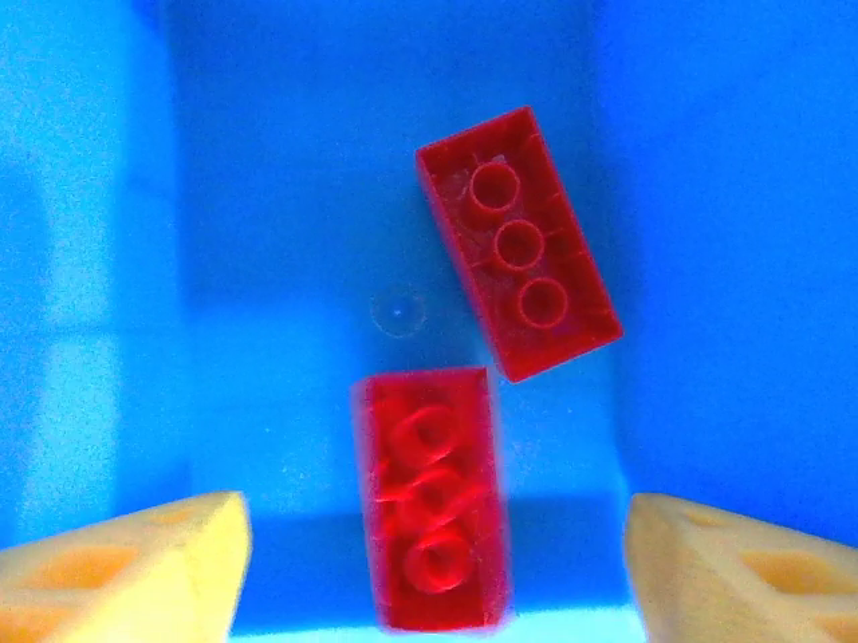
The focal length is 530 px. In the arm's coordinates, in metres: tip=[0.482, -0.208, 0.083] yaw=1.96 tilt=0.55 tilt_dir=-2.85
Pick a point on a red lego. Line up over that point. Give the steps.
Red lego: at (504, 215)
Where the gripper would land: (429, 455)
Gap right in the picture ≈ 0.018 m
Gap up in the picture ≈ 0.057 m
Picture right, in the arm's axes = (cos(yaw), sin(yaw)) = (cos(1.96), sin(1.96)) = (-0.379, 0.925)
Picture up, in the arm's axes = (-sin(yaw), cos(yaw)) = (-0.925, -0.379)
Move = gap right × picture right + gap up × picture up = 0.018 × (-0.379, 0.925) + 0.057 × (-0.925, -0.379) = (-0.060, -0.005) m
Target = tip + move = (0.482, -0.208) + (-0.060, -0.005) = (0.422, -0.213) m
Distance to move = √((-0.060)² + (-0.005)²) = 0.060 m
Lined up before the move (within 0.02 m)? 0.060 ≥ 0.02, so no
